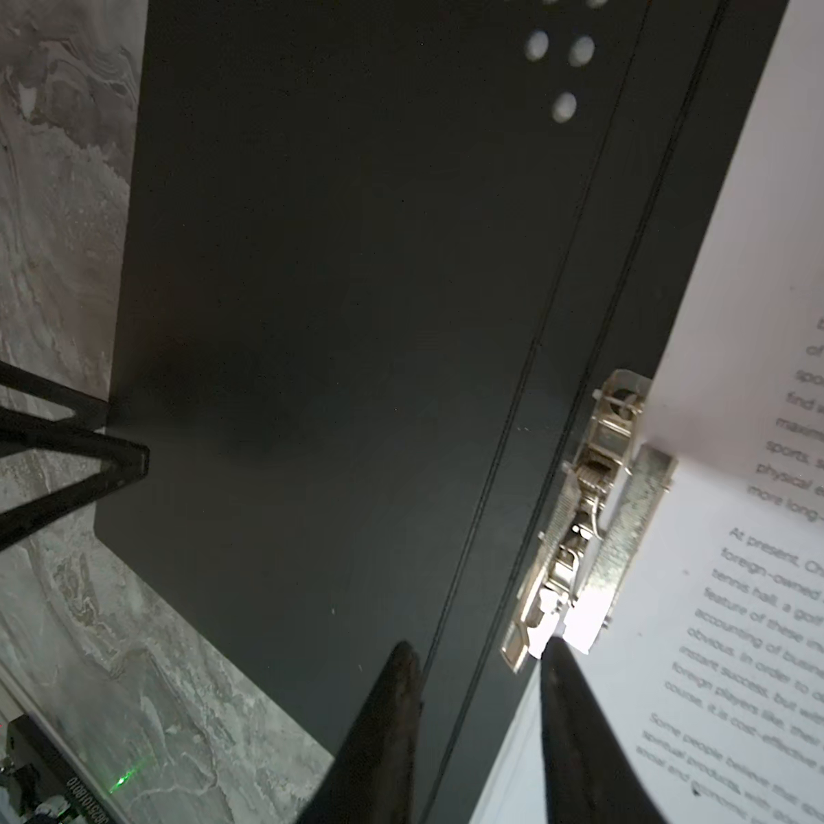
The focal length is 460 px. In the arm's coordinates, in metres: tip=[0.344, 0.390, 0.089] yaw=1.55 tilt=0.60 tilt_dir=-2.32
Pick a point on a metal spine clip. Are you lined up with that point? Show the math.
Metal spine clip: pixel (594, 513)
Spot straight below the gripper: (559, 546)
Gap right in the picture ≈ 0.012 m
Gap up in the picture ≈ 0.012 m
Picture right, in the arm's axes = (cos(yaw), sin(yaw)) = (cos(1.55), sin(1.55)) = (0.021, 1.000)
Picture up, in the arm's axes = (-sin(yaw), cos(yaw)) = (-1.000, 0.021)
Move = gap right × picture right + gap up × picture up = 0.012 × (0.021, 1.000) + 0.012 × (-1.000, 0.021) = (-0.012, 0.012) m
Target = tip + move = (0.344, 0.390) + (-0.012, 0.012) = (0.332, 0.402) m
Distance to move = √((-0.012)² + 0.012²) = 0.017 m
Lined up (within 0.02 m)? 0.017 < 0.02, so yes
